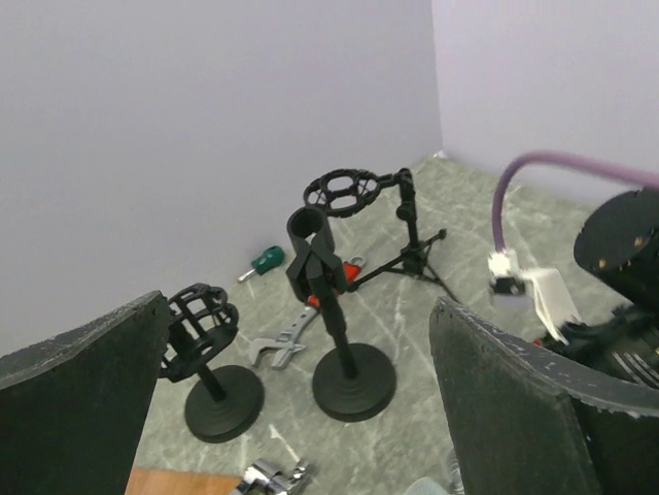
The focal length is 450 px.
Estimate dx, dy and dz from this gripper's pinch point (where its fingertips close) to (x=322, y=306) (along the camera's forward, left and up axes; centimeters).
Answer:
(32.4, -0.3, -4.4)

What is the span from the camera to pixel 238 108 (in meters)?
0.66

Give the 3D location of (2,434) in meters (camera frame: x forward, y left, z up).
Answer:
(0.067, 0.051, -0.029)

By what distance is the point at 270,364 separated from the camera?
628 millimetres

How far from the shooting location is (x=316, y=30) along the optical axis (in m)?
0.69

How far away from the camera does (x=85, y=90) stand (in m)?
0.53

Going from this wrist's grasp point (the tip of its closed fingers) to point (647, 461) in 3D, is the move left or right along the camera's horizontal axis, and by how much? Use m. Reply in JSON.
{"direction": "right", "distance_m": 0.049}

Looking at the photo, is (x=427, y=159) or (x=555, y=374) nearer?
(x=555, y=374)

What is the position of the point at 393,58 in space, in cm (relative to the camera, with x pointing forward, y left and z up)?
(80.1, -11.5, 33.9)

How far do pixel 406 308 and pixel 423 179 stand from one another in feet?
1.11

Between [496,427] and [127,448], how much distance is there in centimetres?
9.2

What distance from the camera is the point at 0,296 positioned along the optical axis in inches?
21.98

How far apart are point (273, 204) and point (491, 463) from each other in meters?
0.69

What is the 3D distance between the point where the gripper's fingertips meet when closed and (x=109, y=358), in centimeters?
6.2

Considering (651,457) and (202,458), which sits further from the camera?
(202,458)

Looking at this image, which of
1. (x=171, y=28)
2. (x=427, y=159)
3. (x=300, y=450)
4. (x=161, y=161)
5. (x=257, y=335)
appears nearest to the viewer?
(x=300, y=450)

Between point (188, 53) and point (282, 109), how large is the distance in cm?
17.0

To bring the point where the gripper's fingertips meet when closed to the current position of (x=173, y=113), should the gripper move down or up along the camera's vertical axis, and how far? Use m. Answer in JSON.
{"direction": "up", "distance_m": 0.201}

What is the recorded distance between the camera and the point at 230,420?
1.824 feet

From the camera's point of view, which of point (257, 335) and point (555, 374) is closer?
point (555, 374)

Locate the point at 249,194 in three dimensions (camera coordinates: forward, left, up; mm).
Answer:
(730, 132, 87)

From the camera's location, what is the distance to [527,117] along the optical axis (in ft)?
2.55

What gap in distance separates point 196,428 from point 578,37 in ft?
2.47

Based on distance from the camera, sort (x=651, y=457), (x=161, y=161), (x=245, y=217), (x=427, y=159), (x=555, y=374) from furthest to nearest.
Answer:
1. (x=427, y=159)
2. (x=245, y=217)
3. (x=161, y=161)
4. (x=555, y=374)
5. (x=651, y=457)

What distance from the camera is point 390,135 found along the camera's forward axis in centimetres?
87.3

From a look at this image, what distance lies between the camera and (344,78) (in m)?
0.75

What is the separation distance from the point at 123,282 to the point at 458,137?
0.69 metres
